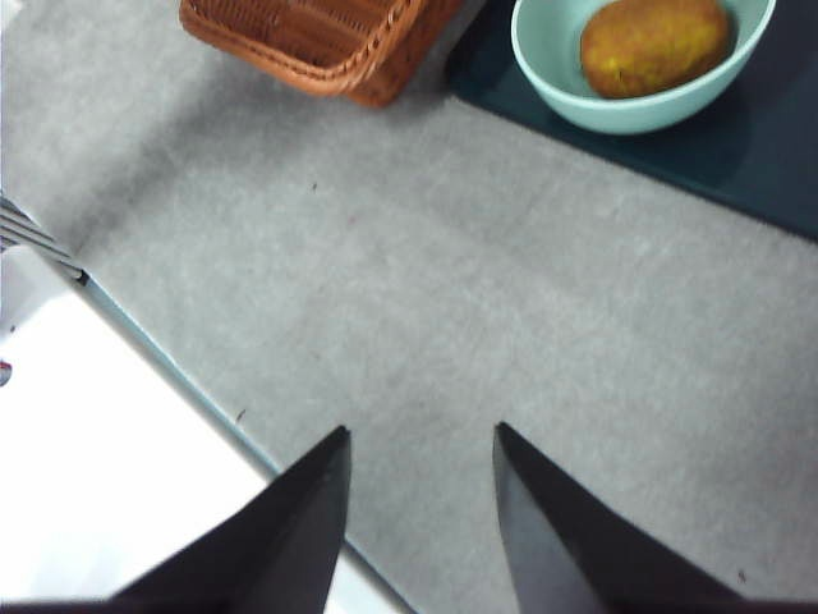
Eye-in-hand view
Question: Could you work out how the brown wicker basket located at (311, 44) must move to reach the brown-tan fruit located at (643, 47), in terms of the camera's left/right, up/down and forward/back? Report lengths in centimeters. Positive means left and down and forward. Answer in JSON.
Answer: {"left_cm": -18.9, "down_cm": 6.5, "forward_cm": -14.1}

Question: If you use the bowl located at (546, 26) as a reference, is the brown wicker basket located at (311, 44) on the left or the right in the photo? Answer in JSON.
Answer: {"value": "left"}

Question: down or up in the image to bring the gripper closer to the bowl located at (546, 26)? Answer in JSON.
Answer: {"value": "up"}

